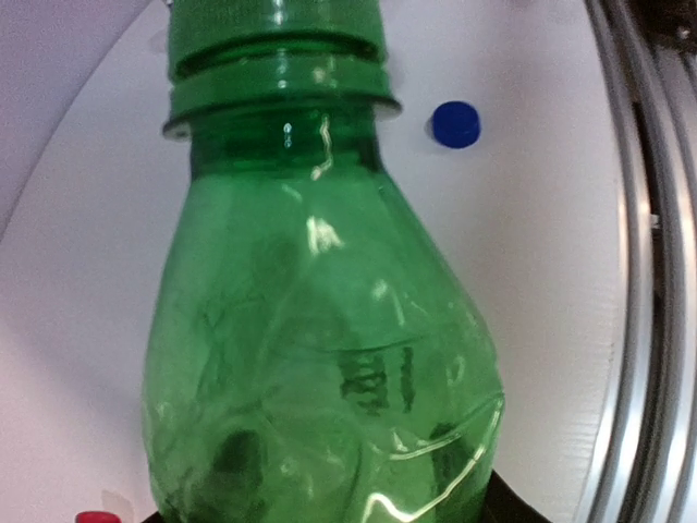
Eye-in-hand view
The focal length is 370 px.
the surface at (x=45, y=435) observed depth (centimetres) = 23
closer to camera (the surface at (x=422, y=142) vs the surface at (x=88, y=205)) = surface at (x=422, y=142)
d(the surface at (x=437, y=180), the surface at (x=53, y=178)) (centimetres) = 47
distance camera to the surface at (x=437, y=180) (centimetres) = 21
